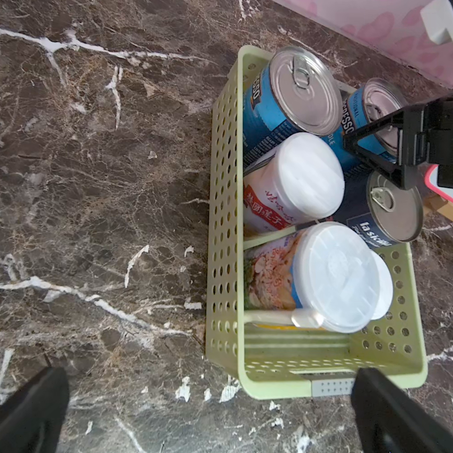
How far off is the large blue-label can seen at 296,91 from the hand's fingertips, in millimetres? roughly 236 mm
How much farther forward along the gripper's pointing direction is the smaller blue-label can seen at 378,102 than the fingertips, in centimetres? Close to 26.6 cm.
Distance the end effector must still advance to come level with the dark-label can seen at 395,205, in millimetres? Close to 195 mm.
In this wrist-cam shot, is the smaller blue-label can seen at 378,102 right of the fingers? Yep
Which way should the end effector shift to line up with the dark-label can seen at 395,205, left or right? Pretty sure it's right.
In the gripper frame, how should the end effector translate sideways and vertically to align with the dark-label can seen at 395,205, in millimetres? The gripper should go 176 mm right and 37 mm down.
